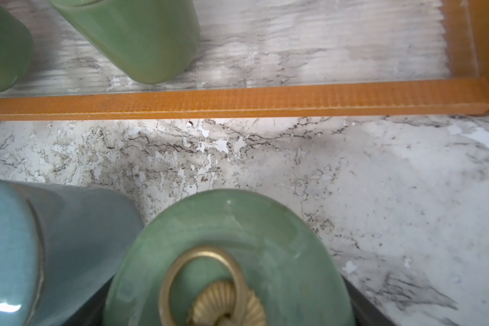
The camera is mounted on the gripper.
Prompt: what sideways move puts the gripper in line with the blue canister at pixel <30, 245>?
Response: left 7.9 cm

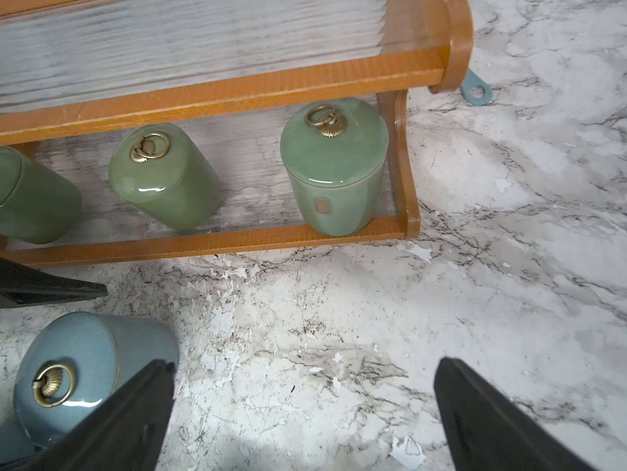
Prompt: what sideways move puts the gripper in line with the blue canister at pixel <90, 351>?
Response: left 14.2 cm

